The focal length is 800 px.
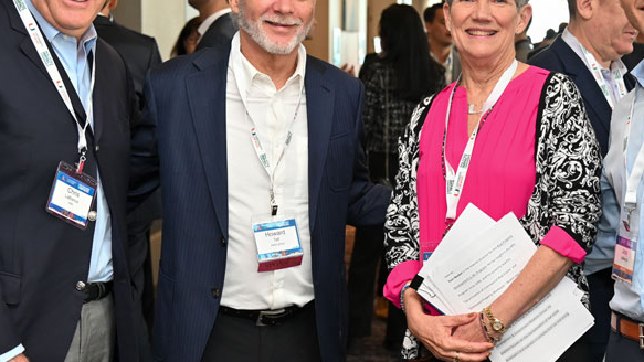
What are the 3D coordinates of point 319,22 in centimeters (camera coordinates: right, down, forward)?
(-2, -171, 864)

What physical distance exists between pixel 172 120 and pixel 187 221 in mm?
264

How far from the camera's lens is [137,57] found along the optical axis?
131 inches

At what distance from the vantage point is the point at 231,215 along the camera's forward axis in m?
2.09

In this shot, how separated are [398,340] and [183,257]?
2.75m

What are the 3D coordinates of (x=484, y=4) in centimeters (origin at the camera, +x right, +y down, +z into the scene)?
(40, -43, 193)

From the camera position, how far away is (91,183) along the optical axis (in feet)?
5.98

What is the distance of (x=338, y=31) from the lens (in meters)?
9.29

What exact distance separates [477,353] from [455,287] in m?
0.16

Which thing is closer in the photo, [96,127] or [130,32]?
[96,127]

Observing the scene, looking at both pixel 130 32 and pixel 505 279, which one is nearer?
pixel 505 279

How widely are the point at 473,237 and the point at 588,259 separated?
53cm

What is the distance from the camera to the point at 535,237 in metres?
1.83

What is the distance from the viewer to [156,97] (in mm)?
2133

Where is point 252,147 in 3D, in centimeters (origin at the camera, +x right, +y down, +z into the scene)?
(-18, -9, 211)

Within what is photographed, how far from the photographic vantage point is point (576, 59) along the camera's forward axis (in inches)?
97.7

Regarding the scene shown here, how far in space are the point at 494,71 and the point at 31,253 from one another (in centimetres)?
115

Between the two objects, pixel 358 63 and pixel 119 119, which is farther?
pixel 358 63

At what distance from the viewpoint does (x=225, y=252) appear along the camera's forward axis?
2054mm

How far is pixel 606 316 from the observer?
2247mm

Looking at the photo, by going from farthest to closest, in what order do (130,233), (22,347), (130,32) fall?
(130,32)
(130,233)
(22,347)

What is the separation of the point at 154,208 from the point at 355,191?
1213mm

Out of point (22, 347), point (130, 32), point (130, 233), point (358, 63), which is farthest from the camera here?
point (358, 63)
